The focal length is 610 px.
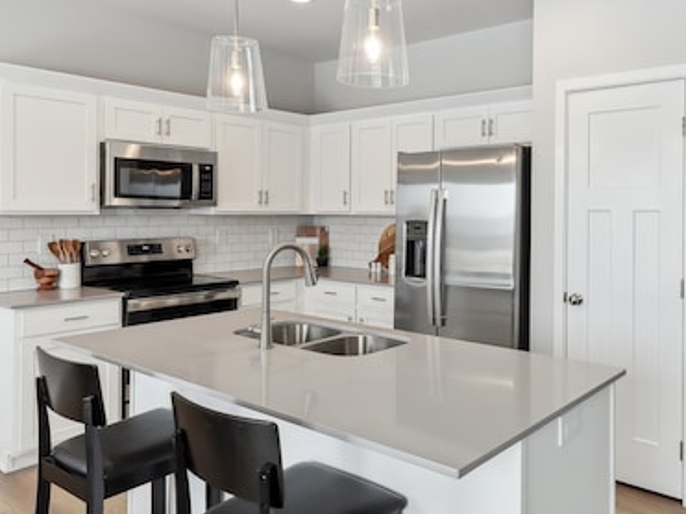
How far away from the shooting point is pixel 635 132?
2.90m

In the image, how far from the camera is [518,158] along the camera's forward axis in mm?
3306

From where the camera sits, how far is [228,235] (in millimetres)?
5222

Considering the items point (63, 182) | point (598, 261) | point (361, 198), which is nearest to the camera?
point (598, 261)

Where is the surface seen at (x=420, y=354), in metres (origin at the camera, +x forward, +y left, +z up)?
(2.26, -0.29, -0.35)

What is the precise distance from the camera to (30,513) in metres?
3.19

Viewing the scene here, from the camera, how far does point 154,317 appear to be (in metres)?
4.13

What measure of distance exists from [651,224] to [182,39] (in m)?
3.72

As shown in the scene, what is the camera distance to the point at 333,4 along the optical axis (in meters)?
4.06

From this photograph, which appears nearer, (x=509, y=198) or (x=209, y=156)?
(x=509, y=198)

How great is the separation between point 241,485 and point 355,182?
3699 mm

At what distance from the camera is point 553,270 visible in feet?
10.6

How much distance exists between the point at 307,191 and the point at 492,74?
6.14ft

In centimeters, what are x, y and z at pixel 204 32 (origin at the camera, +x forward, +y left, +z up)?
(494, 107, 177)

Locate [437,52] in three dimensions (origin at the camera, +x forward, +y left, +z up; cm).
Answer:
(485, -77, 166)

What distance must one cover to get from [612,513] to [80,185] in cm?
351

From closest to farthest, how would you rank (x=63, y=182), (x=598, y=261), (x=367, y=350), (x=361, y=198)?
(x=367, y=350) → (x=598, y=261) → (x=63, y=182) → (x=361, y=198)

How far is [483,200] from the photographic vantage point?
346 cm

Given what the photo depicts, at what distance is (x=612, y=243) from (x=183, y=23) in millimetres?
3492

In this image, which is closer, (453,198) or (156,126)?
(453,198)

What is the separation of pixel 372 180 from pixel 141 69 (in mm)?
1861

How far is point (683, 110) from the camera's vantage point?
271 centimetres

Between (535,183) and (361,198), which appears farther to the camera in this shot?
(361,198)
